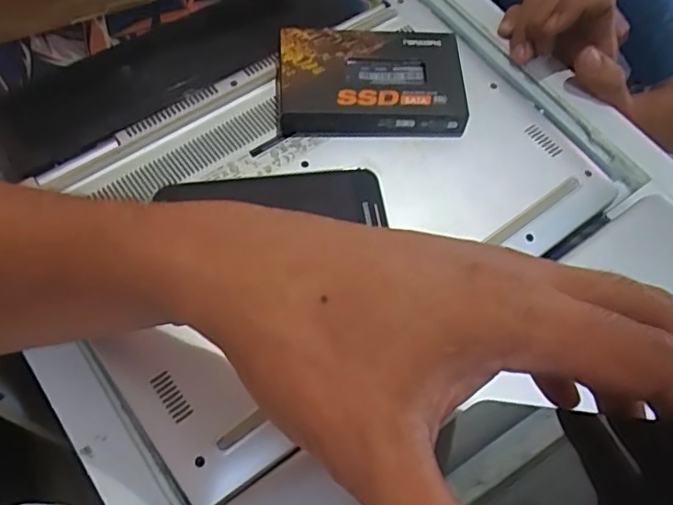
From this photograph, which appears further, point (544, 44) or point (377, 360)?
point (544, 44)

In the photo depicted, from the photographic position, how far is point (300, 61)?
0.36 meters

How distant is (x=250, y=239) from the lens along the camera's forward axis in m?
0.18

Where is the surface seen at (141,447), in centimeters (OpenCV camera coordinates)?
(-10.0, 10.0, 30.2)

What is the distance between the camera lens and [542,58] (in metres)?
0.43

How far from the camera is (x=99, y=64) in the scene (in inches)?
15.32

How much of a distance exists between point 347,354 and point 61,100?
1.015ft

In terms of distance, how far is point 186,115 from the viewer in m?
0.36

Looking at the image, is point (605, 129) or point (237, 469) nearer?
point (237, 469)

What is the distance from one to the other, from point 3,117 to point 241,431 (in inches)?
10.04

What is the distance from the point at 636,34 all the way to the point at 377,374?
1.35 meters

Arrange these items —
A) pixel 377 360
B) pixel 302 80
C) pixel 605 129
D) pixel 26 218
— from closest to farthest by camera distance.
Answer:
1. pixel 377 360
2. pixel 26 218
3. pixel 302 80
4. pixel 605 129

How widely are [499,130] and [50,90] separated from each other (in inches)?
11.32

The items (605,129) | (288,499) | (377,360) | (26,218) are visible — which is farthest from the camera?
(605,129)

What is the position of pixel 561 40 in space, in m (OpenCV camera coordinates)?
(0.159, -0.149, 0.417)

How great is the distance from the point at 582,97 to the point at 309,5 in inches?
8.45

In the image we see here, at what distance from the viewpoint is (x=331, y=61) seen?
36.9 cm

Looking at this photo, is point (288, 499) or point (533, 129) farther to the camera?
point (533, 129)

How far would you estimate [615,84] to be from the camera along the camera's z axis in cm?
40.5

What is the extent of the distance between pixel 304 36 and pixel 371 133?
0.07 metres

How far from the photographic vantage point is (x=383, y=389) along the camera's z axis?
156 millimetres

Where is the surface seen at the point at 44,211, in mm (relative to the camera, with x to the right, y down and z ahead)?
(-107, -15, 217)

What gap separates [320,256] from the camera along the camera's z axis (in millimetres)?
170
